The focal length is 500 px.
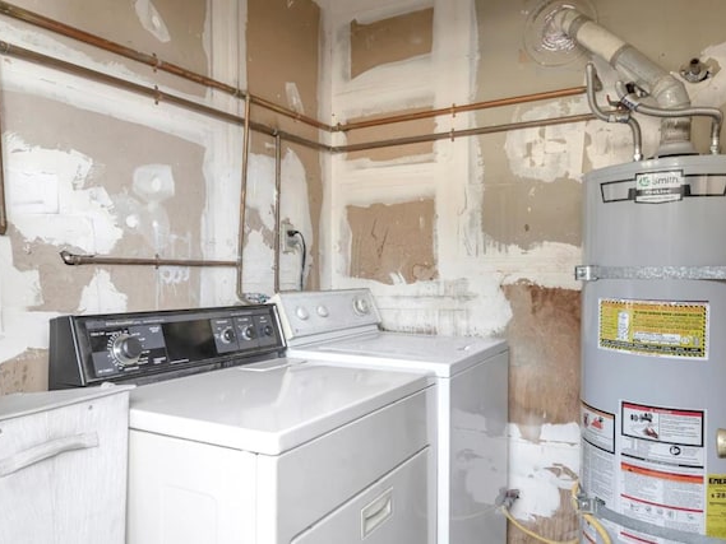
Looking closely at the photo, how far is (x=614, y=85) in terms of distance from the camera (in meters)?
1.78

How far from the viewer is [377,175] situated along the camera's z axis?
7.45ft

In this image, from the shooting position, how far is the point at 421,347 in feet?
5.60

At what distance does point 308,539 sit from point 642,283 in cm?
106

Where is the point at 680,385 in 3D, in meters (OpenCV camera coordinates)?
(0.81, 0.29, 1.29)

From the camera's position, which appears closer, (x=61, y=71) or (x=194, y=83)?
(x=61, y=71)

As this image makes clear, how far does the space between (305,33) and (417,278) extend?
120cm

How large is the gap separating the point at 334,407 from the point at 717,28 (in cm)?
174

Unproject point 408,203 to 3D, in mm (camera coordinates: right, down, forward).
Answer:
(199, -300, 2183)

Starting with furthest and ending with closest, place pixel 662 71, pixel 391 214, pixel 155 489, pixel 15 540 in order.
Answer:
pixel 391 214, pixel 662 71, pixel 155 489, pixel 15 540

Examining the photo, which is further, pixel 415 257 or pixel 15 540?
pixel 415 257

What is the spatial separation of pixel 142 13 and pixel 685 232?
5.43 ft

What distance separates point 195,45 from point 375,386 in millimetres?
1298

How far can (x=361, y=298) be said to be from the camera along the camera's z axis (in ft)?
7.01

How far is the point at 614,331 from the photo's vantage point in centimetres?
141

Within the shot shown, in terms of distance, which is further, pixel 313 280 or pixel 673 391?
pixel 313 280

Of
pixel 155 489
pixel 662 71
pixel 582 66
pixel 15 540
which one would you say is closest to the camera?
pixel 15 540

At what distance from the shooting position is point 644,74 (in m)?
1.56

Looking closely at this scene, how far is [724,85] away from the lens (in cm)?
165

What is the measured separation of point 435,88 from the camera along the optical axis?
2.12m

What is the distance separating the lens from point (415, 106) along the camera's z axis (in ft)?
7.13

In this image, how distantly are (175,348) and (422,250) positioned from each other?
1.14 m

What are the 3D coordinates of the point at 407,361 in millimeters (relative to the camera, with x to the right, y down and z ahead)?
(126, 252, 1413)
